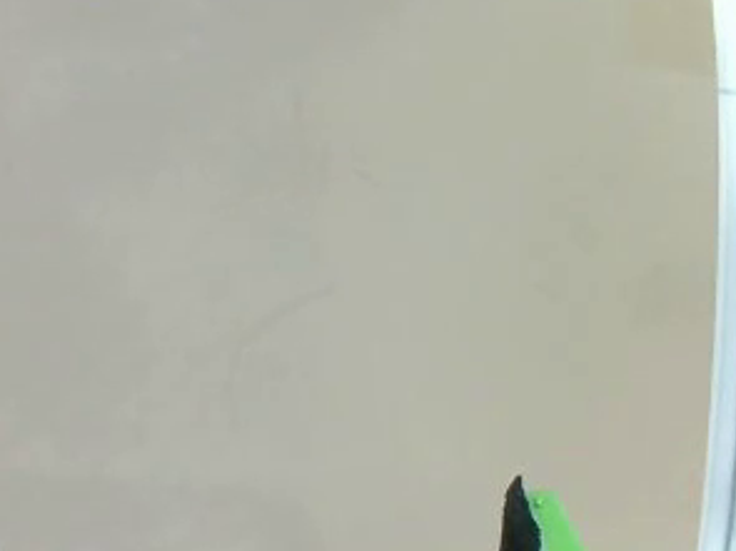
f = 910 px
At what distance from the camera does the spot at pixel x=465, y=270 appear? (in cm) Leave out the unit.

30.9

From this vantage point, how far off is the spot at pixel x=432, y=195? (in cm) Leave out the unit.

30.6

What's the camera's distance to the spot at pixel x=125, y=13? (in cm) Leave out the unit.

28.8

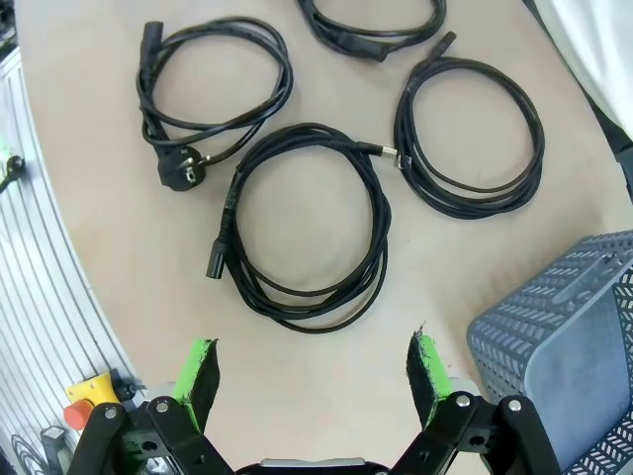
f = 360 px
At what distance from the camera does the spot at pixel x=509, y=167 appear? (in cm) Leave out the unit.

32.2

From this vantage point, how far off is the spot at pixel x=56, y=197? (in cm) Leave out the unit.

31.2

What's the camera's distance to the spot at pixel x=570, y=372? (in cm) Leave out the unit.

31.9

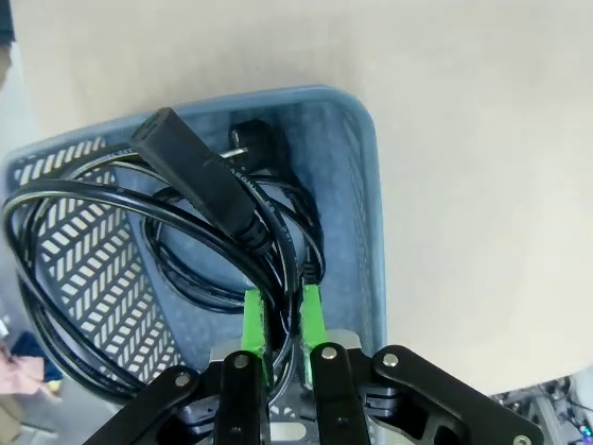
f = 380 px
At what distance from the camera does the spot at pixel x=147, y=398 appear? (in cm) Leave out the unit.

9.1

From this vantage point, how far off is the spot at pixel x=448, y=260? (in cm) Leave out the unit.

32.8

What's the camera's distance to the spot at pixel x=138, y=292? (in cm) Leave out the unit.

33.6

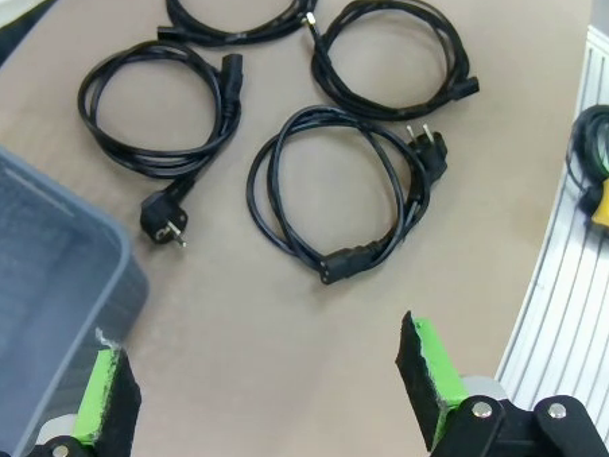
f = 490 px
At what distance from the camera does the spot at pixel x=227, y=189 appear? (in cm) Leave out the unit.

43.9

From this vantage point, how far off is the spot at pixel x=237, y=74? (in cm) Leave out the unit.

44.1

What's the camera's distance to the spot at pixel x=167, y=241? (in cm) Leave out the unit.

40.7

